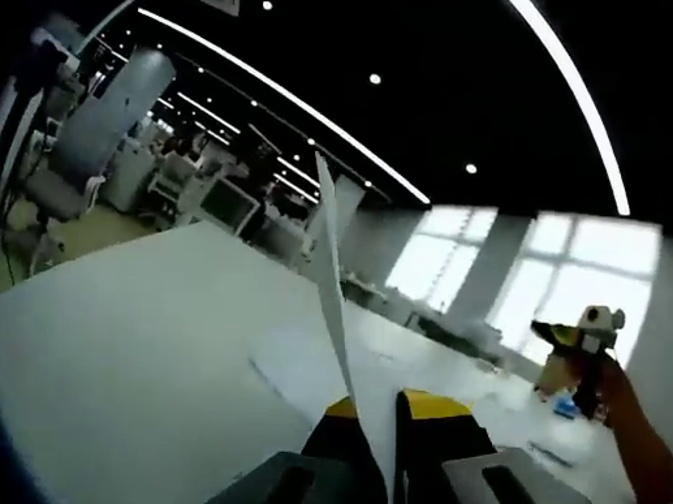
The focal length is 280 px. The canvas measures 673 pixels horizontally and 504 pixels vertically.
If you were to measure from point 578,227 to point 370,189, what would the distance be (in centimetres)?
488.0

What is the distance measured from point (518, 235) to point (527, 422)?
3.113 metres

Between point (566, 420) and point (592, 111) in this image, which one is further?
point (592, 111)

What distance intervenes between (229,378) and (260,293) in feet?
1.011

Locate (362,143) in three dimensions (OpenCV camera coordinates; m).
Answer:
(0.350, -1.663, 3.996)

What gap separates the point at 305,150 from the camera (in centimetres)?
640.2

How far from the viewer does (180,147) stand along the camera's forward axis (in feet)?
9.643

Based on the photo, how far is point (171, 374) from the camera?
152mm

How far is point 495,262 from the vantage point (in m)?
3.020

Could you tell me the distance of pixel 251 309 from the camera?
38.5 cm

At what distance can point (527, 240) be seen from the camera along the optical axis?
2.747m

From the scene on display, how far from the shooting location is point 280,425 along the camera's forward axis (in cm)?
16.9

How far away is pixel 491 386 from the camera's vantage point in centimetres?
74.5

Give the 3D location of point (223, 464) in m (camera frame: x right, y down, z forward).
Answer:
(-0.069, 0.110, 0.105)

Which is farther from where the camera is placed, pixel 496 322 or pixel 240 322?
pixel 496 322

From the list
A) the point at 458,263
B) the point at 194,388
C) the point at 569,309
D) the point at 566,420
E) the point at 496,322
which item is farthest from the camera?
the point at 458,263

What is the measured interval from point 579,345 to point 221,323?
47.5cm

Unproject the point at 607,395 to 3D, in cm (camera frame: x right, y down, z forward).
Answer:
(41.8, 23.5, 22.7)

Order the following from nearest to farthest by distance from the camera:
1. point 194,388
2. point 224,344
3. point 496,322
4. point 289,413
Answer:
point 194,388, point 289,413, point 224,344, point 496,322

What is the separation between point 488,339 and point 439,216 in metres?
2.838

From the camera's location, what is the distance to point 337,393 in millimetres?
268

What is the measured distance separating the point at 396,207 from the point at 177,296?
6.054m

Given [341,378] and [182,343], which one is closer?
[182,343]
